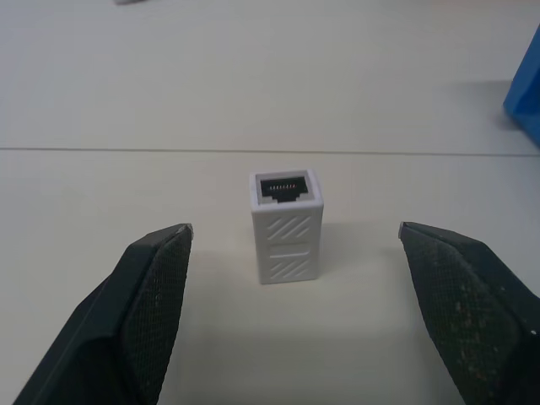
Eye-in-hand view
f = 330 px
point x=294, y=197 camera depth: 0.100 m
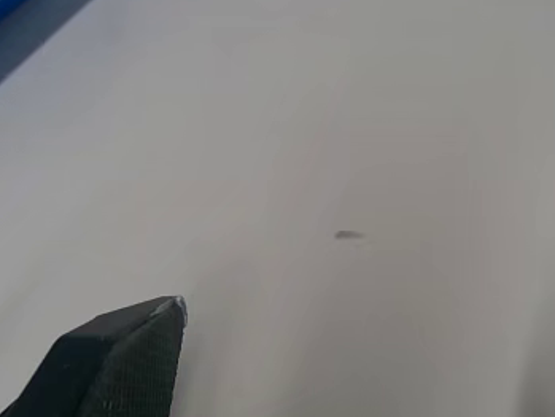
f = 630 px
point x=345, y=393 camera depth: 0.125 m
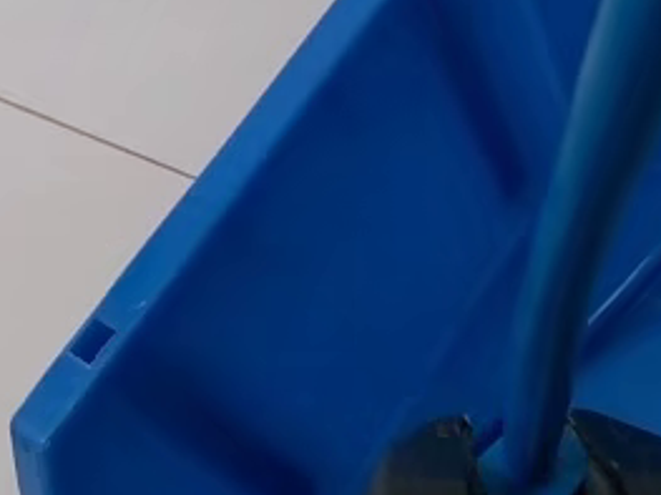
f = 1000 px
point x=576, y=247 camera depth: 0.063 m
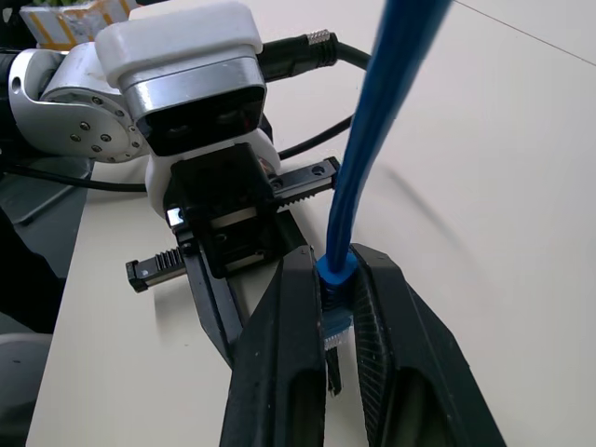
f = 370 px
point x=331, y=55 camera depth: 0.145 m
